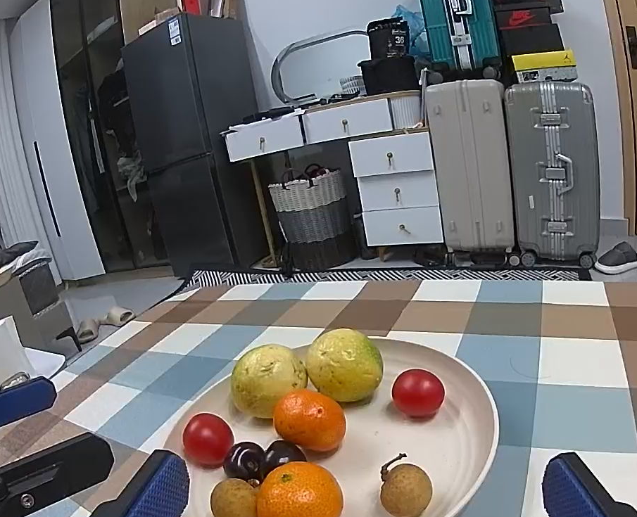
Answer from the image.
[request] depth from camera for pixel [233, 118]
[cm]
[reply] 221.1
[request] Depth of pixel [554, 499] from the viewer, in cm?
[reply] 8.6
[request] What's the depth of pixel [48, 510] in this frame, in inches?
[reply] 8.8
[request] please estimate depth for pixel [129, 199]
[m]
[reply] 2.594
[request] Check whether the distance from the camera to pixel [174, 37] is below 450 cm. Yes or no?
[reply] Yes
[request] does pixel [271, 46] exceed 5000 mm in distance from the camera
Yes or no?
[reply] No
